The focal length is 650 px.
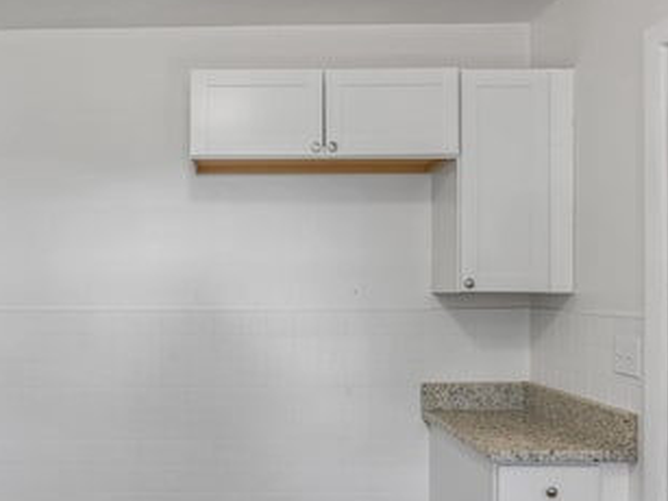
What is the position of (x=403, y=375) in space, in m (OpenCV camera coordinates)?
(0.26, 0.51, 2.72)

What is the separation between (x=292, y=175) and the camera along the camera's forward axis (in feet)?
8.76

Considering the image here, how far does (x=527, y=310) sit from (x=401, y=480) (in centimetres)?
85

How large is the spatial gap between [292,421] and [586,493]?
1.04 meters

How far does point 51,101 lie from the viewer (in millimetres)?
2535

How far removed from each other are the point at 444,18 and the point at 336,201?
2.69 feet

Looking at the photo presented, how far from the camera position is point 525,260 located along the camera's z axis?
2.51m

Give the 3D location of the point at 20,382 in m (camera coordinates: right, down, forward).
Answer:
(-1.27, 0.53, 2.43)

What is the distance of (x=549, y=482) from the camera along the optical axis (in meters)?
2.12

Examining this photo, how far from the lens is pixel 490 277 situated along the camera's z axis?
2.49 meters

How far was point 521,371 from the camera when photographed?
281 centimetres

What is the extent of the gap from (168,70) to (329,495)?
183 cm

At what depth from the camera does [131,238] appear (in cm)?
256

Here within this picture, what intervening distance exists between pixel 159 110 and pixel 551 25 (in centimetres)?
151

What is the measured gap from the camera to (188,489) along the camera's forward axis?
2.52m

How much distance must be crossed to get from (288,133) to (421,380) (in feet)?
3.68

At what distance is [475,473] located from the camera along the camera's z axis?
2.24m

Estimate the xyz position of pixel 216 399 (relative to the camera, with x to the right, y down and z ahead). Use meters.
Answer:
(-0.48, 0.60, 2.57)
